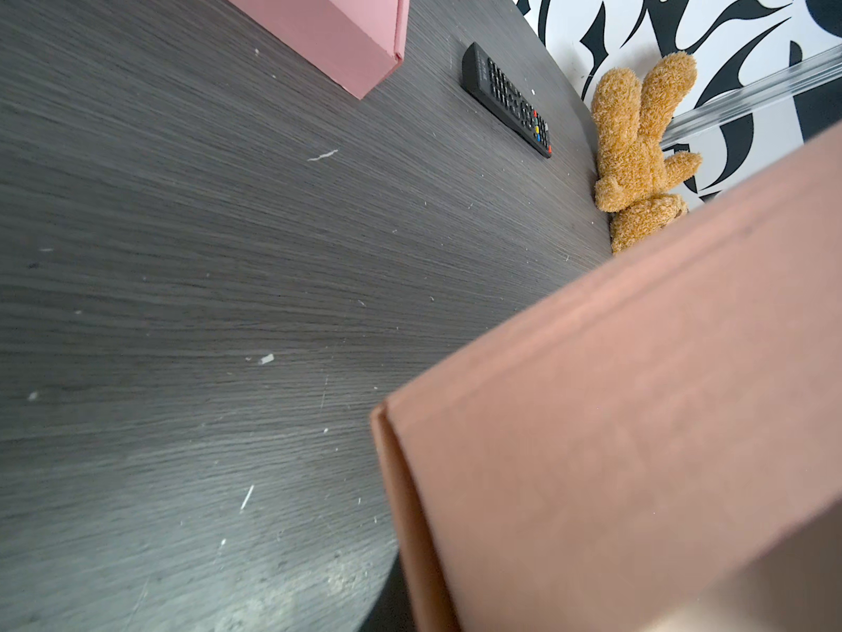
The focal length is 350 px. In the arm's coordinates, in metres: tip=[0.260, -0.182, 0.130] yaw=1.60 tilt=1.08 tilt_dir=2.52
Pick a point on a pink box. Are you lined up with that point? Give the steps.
Pink box: pixel (349, 36)
Spot straight below the gripper: (269, 471)
Error right in the picture: about -0.009 m, after correcting for the viewing angle (in raw pixels, the point is right of the landing spot)
Error up in the picture: about 0.216 m
Picture right, in the arm's axes = (cos(yaw), sin(yaw)) = (cos(1.60), sin(1.60)) = (-0.029, 1.000)
Picture up, in the arm's axes = (-sin(yaw), cos(yaw)) = (-1.000, -0.029)
Move = error right * picture right + error up * picture up = -0.009 * (-0.029, 1.000) + 0.216 * (-1.000, -0.029) = (-0.216, -0.015) m
New position = tip + move = (0.260, -0.182) + (-0.216, -0.015) = (0.044, -0.197) m
Length of the move = sqrt((-0.216)^2 + (-0.015)^2) = 0.217 m
Lined up (within 0.02 m)? 0.217 >= 0.02, so no
